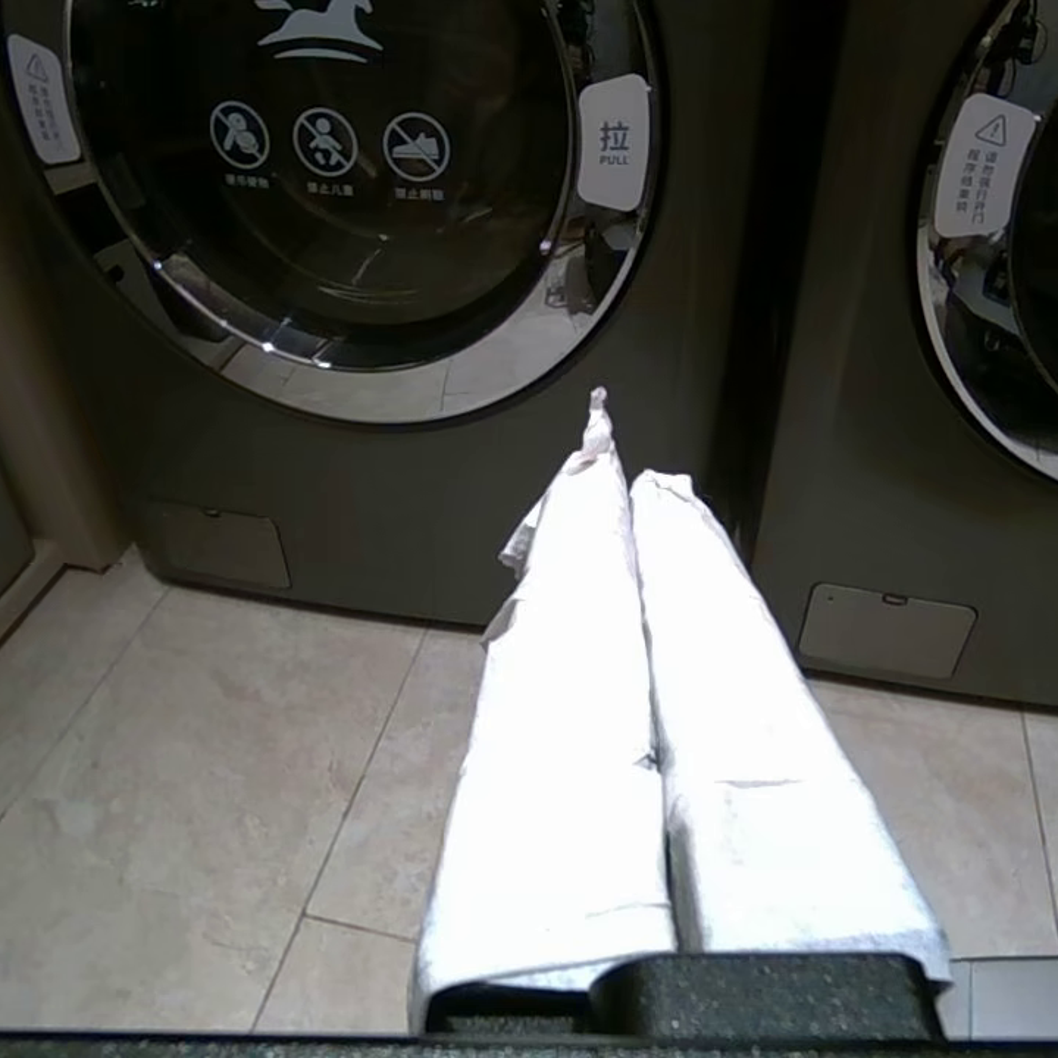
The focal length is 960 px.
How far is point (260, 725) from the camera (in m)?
1.043
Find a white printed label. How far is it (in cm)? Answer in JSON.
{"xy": [991, 134], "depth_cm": 67.2}
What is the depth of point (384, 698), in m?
1.069
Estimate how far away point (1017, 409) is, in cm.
79.1
